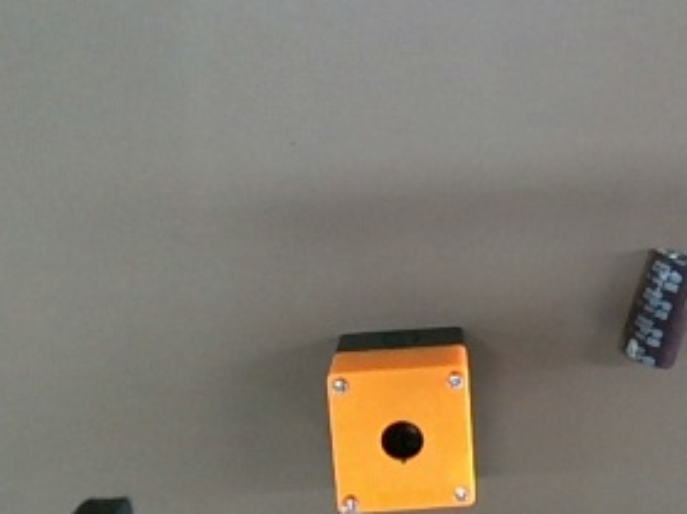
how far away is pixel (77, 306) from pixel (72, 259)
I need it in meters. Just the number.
0.027
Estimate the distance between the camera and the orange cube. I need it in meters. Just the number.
0.513
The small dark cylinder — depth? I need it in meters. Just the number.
0.508
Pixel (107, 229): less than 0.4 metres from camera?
No.
